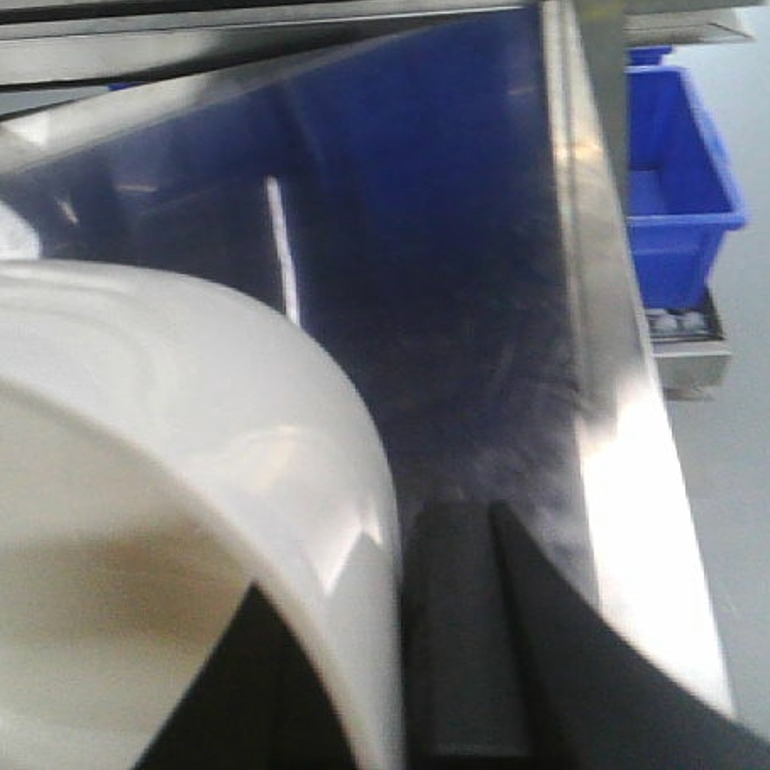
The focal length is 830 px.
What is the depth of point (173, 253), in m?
0.531
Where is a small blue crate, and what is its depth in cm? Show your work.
Position in the image: (681, 170)
Edges: (685, 71), (688, 306)
Apparent size = √((688 - 685)² + (306 - 71)²) = 235 px
Physical size ≈ 36.0 cm
Depth = focal length · physical size / apparent size = 830 · 36.0 / 235 = 127.1 cm
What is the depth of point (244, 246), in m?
0.520
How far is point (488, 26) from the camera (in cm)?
61.1
